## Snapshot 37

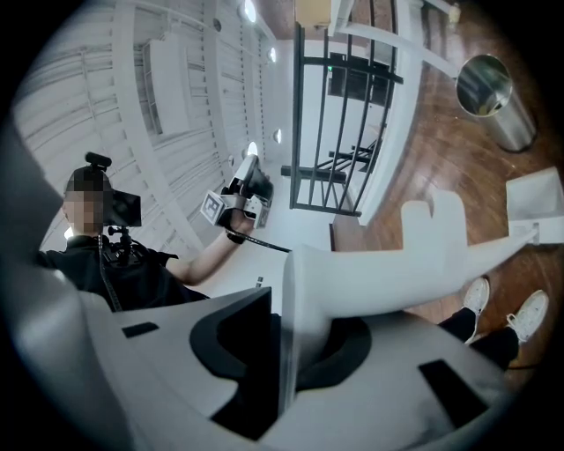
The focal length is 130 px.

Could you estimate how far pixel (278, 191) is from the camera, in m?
I'd estimate 4.14 m.

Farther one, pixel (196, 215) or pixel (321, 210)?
Pixel (196, 215) is deeper.

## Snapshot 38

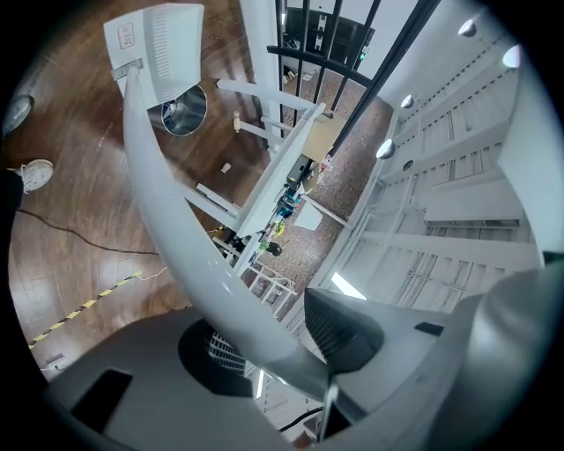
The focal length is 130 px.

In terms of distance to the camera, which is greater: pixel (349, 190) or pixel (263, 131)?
Pixel (349, 190) sits farther back.

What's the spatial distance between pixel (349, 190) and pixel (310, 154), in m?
That's roughly 3.34 m.

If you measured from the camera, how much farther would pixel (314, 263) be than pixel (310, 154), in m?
Depth difference is 2.89 m.

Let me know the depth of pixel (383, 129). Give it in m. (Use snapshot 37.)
0.81 m from the camera.

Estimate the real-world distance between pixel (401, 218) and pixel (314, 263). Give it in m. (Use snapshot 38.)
2.43 m or so.

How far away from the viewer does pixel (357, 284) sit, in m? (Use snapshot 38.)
That's 2.61 m.

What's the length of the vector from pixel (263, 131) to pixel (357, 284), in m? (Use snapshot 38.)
~3.28 m

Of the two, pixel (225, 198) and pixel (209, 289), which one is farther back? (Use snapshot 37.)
My answer is pixel (209, 289).

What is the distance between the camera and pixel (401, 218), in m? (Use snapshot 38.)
The camera is 2.27 m from pixel (401, 218).

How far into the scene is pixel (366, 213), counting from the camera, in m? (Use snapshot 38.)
Close to 3.11 m.

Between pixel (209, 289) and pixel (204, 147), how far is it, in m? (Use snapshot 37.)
Just about 2.85 m.

